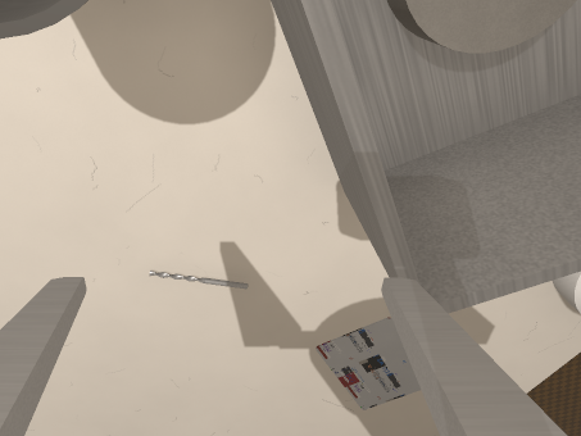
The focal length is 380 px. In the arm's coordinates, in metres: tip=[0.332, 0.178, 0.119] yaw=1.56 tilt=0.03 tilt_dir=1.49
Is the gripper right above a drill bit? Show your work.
Drill bit: at (202, 280)
Where the gripper would land: (230, 136)
Offset right in the picture ≈ -0.017 m
Offset up in the picture ≈ -0.088 m
Picture right, in the arm's axes = (cos(yaw), sin(yaw)) = (cos(1.56), sin(1.56)) = (0.011, 1.000)
Picture up, in the arm's axes = (-sin(yaw), cos(yaw)) = (-1.000, 0.011)
Move = offset right * picture right + offset up * picture up = -0.017 * (0.011, 1.000) + (-0.088) * (-1.000, 0.011) = (0.088, -0.018) m
Goal = tip + move = (0.332, 0.178) + (0.088, -0.018) = (0.420, 0.160) m
Distance to move = sqrt(0.088^2 + (-0.018)^2) = 0.090 m
Lined up (within 0.02 m)? 0.090 >= 0.02, so no
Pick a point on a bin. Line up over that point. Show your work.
Bin: at (449, 123)
Where the gripper would land: (230, 136)
Offset right in the picture ≈ 0.102 m
Offset up in the picture ≈ 0.008 m
Picture right, in the arm's axes = (cos(yaw), sin(yaw)) = (cos(1.56), sin(1.56)) = (0.011, 1.000)
Picture up, in the arm's axes = (-sin(yaw), cos(yaw)) = (-1.000, 0.011)
Move = offset right * picture right + offset up * picture up = 0.102 * (0.011, 1.000) + 0.008 * (-1.000, 0.011) = (-0.007, 0.102) m
Goal = tip + move = (0.332, 0.178) + (-0.007, 0.102) = (0.325, 0.280) m
Distance to move = sqrt((-0.007)^2 + 0.102^2) = 0.102 m
Lined up before moving (within 0.02 m)? 0.102 >= 0.02, so no
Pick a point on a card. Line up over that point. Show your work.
Card: at (371, 364)
Where the gripper would land: (230, 136)
Offset right in the picture ≈ 0.097 m
Offset up in the picture ≈ -0.171 m
Picture right, in the arm's axes = (cos(yaw), sin(yaw)) = (cos(1.56), sin(1.56)) = (0.011, 1.000)
Picture up, in the arm's axes = (-sin(yaw), cos(yaw)) = (-1.000, 0.011)
Move = offset right * picture right + offset up * picture up = 0.097 * (0.011, 1.000) + (-0.171) * (-1.000, 0.011) = (0.172, 0.095) m
Goal = tip + move = (0.332, 0.178) + (0.172, 0.095) = (0.504, 0.273) m
Distance to move = sqrt(0.172^2 + 0.095^2) = 0.196 m
Lined up before moving (within 0.02 m)? 0.196 >= 0.02, so no
